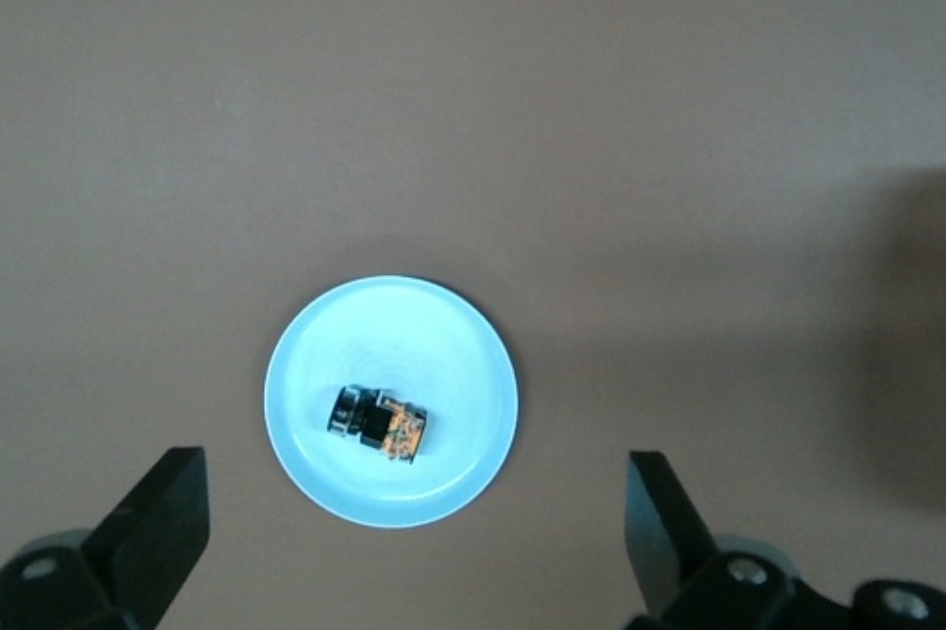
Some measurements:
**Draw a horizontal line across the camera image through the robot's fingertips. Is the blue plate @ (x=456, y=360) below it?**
no

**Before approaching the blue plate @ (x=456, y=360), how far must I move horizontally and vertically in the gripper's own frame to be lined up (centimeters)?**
0.6 cm right / 7.3 cm down

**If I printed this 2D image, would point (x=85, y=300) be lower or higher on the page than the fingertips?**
higher

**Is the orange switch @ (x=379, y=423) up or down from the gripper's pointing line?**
down

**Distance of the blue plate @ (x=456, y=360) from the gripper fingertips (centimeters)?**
roughly 36.7 cm

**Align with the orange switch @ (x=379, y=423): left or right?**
left

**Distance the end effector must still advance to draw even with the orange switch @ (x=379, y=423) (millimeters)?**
roughly 333 mm

